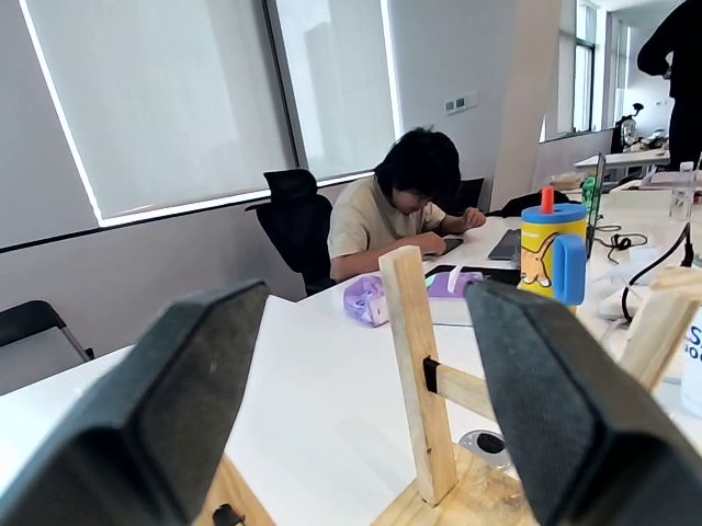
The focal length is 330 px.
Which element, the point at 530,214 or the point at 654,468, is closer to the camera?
the point at 654,468

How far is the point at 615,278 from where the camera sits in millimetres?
581

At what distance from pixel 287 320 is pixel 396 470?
41.9cm

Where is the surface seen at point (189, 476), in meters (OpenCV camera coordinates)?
(-0.032, 0.038, 0.064)

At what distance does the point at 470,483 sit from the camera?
29.3cm

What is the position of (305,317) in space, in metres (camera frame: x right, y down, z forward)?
(-0.103, 0.079, 0.692)

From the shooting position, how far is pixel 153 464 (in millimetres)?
56

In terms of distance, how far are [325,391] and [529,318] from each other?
0.42m

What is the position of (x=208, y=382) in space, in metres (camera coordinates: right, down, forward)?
(-0.030, 0.021, 0.069)

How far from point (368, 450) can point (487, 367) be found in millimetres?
307

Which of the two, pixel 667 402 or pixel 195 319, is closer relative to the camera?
pixel 195 319

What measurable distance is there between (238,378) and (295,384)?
42.0 centimetres

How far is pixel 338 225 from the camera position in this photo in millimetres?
961

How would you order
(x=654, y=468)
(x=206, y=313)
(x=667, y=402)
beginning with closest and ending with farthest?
1. (x=654, y=468)
2. (x=206, y=313)
3. (x=667, y=402)

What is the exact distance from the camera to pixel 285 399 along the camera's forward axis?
448 millimetres

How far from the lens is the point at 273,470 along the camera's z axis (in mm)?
342

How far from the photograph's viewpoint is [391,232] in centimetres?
100.0

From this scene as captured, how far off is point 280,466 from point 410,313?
0.782 ft

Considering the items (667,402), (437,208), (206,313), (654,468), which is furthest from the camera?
(437,208)

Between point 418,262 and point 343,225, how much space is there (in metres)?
0.74

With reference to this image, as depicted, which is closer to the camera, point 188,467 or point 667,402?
point 188,467

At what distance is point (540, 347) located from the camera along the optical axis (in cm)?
6.4

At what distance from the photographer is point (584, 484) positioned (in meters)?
0.05
